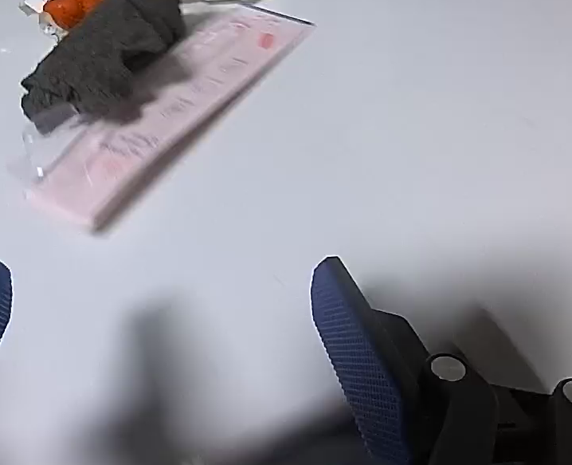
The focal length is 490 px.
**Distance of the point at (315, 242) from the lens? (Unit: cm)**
18.7

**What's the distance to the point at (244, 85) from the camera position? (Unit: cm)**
24.6

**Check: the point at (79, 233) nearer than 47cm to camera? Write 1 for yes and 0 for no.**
1

